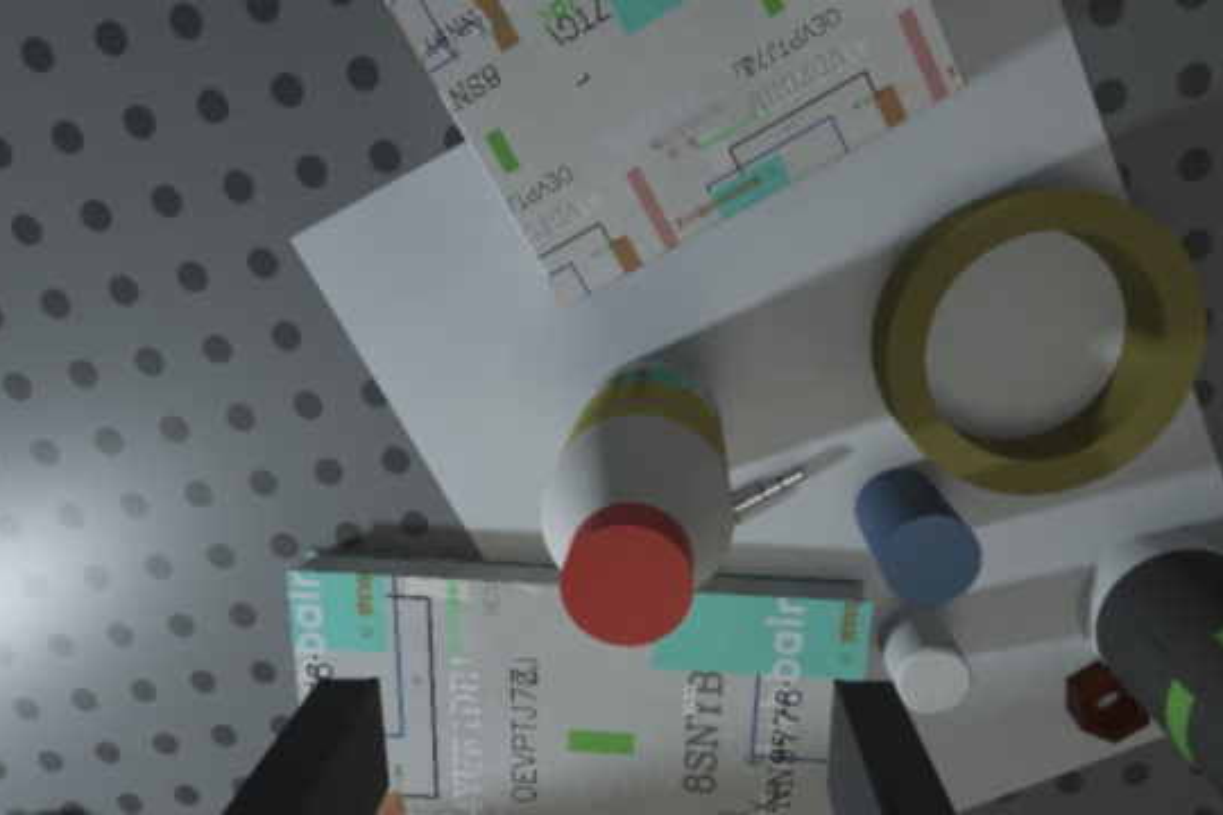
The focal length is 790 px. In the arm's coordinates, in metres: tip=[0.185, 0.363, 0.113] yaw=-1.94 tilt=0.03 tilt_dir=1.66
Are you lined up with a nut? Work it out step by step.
Nut: pixel (1108, 716)
Where the gripper would land: (623, 629)
Gap right in the picture ≈ 0.181 m
Gap up in the picture ≈ -0.105 m
Picture right, in the arm's axes = (cos(yaw), sin(yaw)) = (cos(-1.94), sin(-1.94)) = (-0.361, -0.933)
Picture up, in the arm's axes = (-sin(yaw), cos(yaw)) = (0.933, -0.361)
Move = gap right × picture right + gap up × picture up = 0.181 × (-0.361, -0.933) + (-0.105) × (0.933, -0.361) = (-0.163, -0.131) m
Goal = tip + move = (0.185, 0.363) + (-0.163, -0.131) = (0.022, 0.232) m
Length of the move = √((-0.163)² + (-0.131)²) = 0.209 m
Lined up (within 0.02 m)? 0.209 ≥ 0.02, so no
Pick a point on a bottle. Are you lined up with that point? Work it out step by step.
Bottle: pixel (639, 503)
Where the gripper would land: (623, 629)
Gap right in the picture ≈ 0.003 m
Gap up in the picture ≈ 0.026 m
Picture right, in the arm's axes = (cos(yaw), sin(yaw)) = (cos(-1.94), sin(-1.94)) = (-0.361, -0.933)
Picture up, in the arm's axes = (-sin(yaw), cos(yaw)) = (0.933, -0.361)
Move = gap right × picture right + gap up × picture up = 0.003 × (-0.361, -0.933) + 0.026 × (0.933, -0.361) = (0.023, -0.012) m
Goal = tip + move = (0.185, 0.363) + (0.023, -0.012) = (0.208, 0.351) m
Length of the move = √(0.023² + (-0.012)²) = 0.026 m
Lined up (within 0.02 m)? 0.026 ≥ 0.02, so no
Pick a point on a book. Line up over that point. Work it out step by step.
Book: pixel (576, 700)
Where the gripper would land: (623, 629)
Gap right in the picture ≈ -0.028 m
Gap up in the picture ≈ -0.094 m
Picture right, in the arm's axes = (cos(yaw), sin(yaw)) = (cos(-1.94), sin(-1.94)) = (-0.361, -0.933)
Picture up, in the arm's axes = (-sin(yaw), cos(yaw)) = (0.933, -0.361)
Move = gap right × picture right + gap up × picture up = -0.028 × (-0.361, -0.933) + (-0.094) × (0.933, -0.361) = (-0.078, 0.060) m
Goal = tip + move = (0.185, 0.363) + (-0.078, 0.060) = (0.107, 0.423) m
Length of the move = √((-0.078)² + 0.060²) = 0.098 m
Lined up before moving (within 0.02 m)? 0.098 ≥ 0.02, so no
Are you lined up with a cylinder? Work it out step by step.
Cylinder: pixel (916, 537)
Where the gripper would land: (623, 629)
Gap right in the picture ≈ 0.087 m
Gap up in the picture ≈ -0.012 m (measured parallel to the ground, though from here the point appears above the landing spot)
Picture right, in the arm's axes = (cos(yaw), sin(yaw)) = (cos(-1.94), sin(-1.94)) = (-0.361, -0.933)
Picture up, in the arm's axes = (-sin(yaw), cos(yaw)) = (0.933, -0.361)
Move = gap right × picture right + gap up × picture up = 0.087 × (-0.361, -0.933) + (-0.012) × (0.933, -0.361) = (-0.043, -0.077) m
Goal = tip + move = (0.185, 0.363) + (-0.043, -0.077) = (0.142, 0.286) m
Length of the move = √((-0.043)² + (-0.077)²) = 0.088 m
Lined up (within 0.02 m)? 0.088 ≥ 0.02, so no
